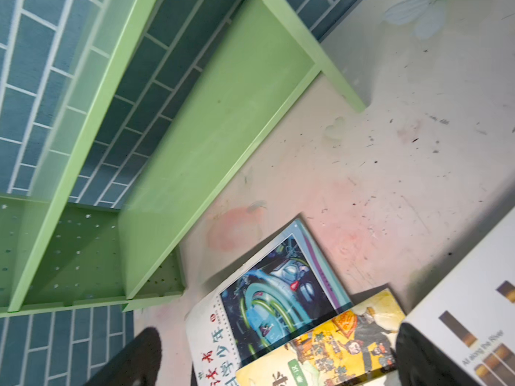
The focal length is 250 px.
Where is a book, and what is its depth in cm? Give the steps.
Pixel: (283, 292)
Endpoints: (196, 375), (324, 258)
Span in pixels = √((324 − 196)² + (375 − 258)²) = 173 px
True span ≈ 25.8 cm
Distance = focal length × true span ÷ span in pixels = 250 × 25.8 ÷ 173 = 37.3 cm
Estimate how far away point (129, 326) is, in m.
0.72
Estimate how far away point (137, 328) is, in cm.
67.9
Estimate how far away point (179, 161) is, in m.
0.41
